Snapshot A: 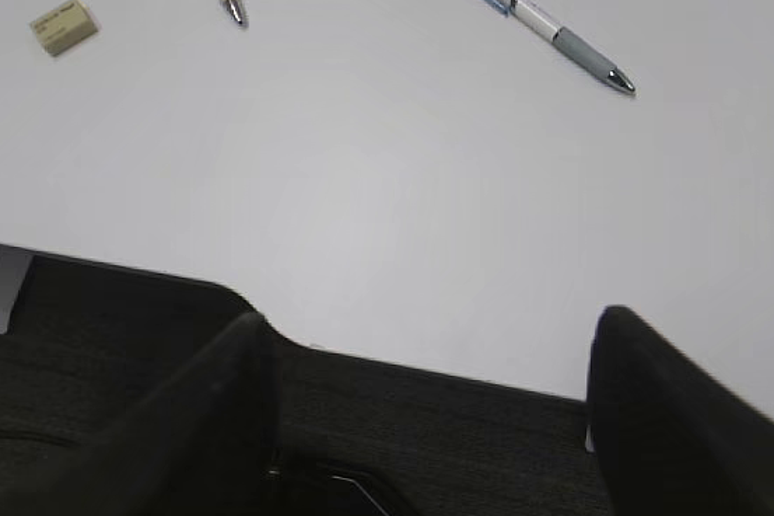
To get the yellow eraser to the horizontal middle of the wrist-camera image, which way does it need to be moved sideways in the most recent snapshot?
Right.
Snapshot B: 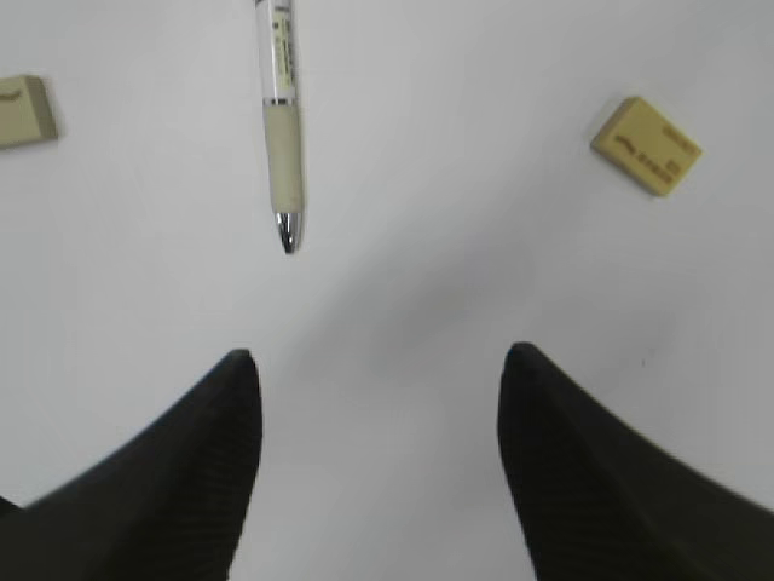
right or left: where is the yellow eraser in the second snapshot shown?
Right.
